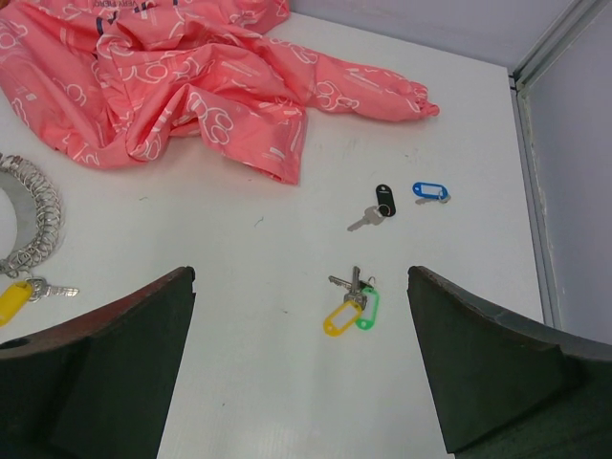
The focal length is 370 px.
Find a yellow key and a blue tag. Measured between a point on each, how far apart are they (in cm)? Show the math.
Yellow key: pixel (345, 316), depth ≈ 41.1 cm
Blue tag: pixel (424, 190), depth ≈ 50.3 cm
Offset in the image plane ≈ 18.8 cm
Depth offset = 50.3 - 41.1 = 9.2 cm
Straight-line distance = √(offset in the image plane² + depth offset²) = √(18.8² + 9.2²) = 20.9 cm
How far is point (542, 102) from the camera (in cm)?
62.6
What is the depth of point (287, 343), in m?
0.392
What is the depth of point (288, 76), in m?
0.482
